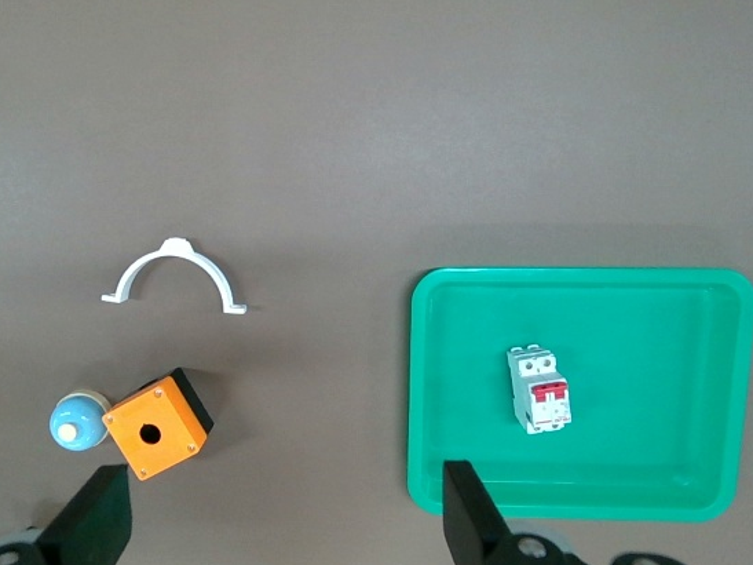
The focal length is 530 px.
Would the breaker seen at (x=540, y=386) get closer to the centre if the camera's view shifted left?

no

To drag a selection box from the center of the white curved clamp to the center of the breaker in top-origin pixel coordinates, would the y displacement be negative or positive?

positive

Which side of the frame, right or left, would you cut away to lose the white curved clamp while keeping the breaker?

left

